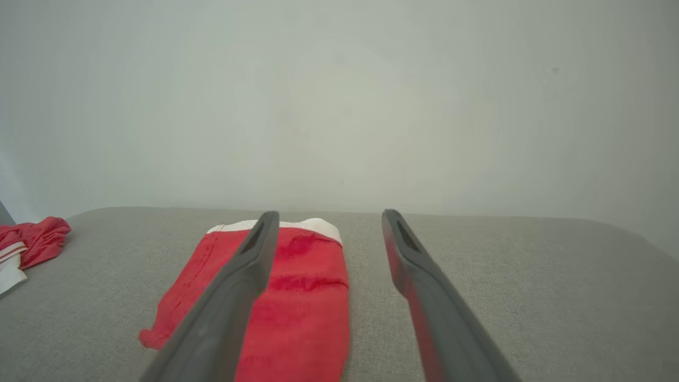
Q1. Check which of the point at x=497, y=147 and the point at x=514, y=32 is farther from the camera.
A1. the point at x=497, y=147

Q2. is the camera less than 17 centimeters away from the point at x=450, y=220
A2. no

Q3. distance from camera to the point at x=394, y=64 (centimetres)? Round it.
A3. 45 centimeters

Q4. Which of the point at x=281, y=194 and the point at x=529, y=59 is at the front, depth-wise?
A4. the point at x=529, y=59

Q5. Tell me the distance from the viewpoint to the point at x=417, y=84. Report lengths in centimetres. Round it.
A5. 46 centimeters

